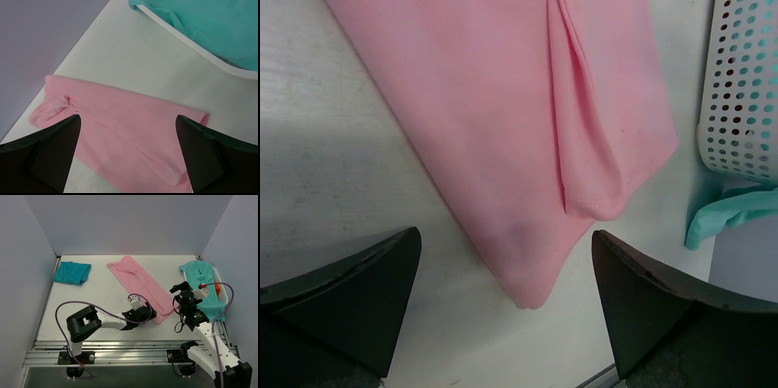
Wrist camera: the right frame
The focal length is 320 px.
Q1. How far off is the white laundry basket at x=745, y=89 from whoever took this picture, in millimetres? Tell me briefly.
A1. The camera is 297 millimetres from the white laundry basket at x=745, y=89.

Q2. Which way is the white laundry basket at x=745, y=89 from the fingertips, left or right, and how far, in millimetres? Tell me briefly.
A2. Roughly 217 millimetres to the right.

